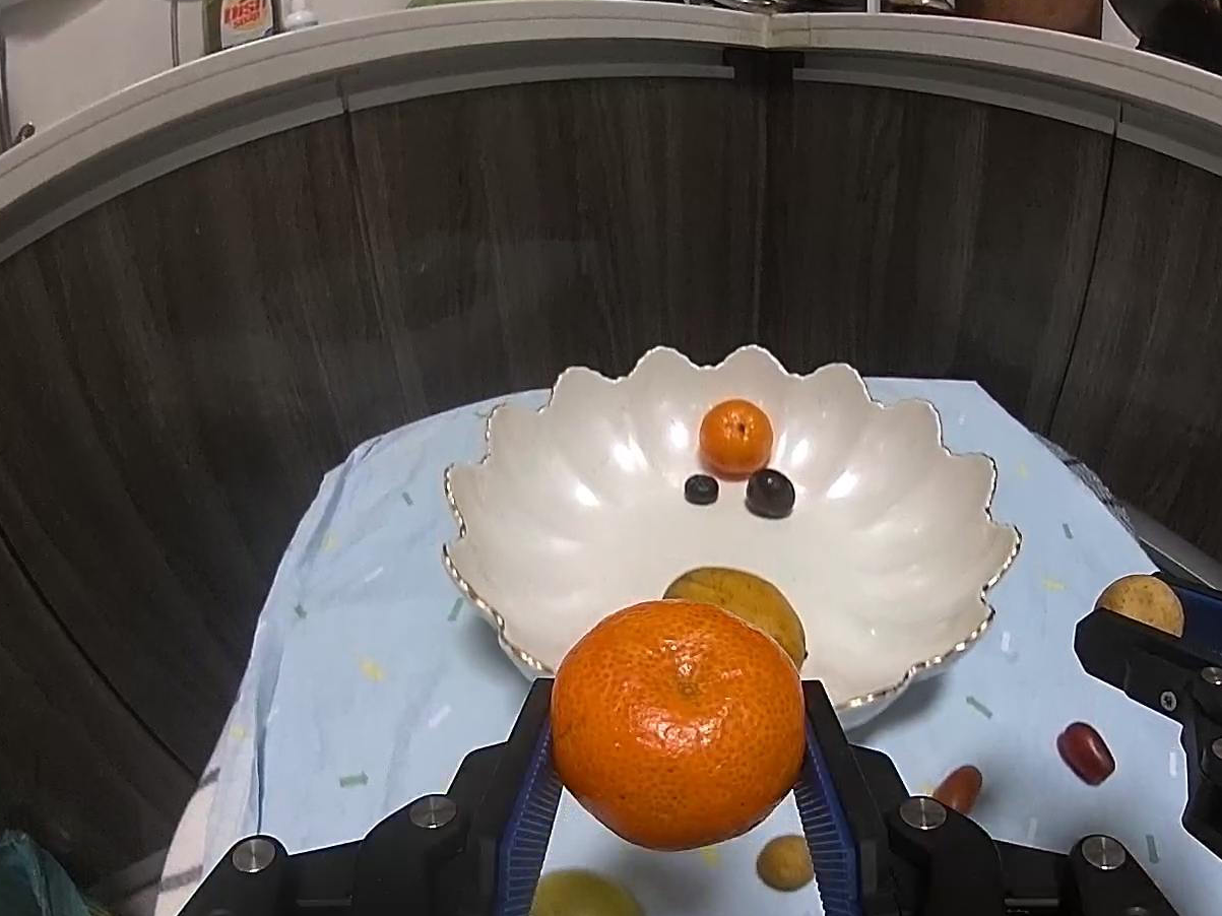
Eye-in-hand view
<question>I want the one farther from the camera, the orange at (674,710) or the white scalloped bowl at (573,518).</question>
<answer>The white scalloped bowl is more distant.</answer>
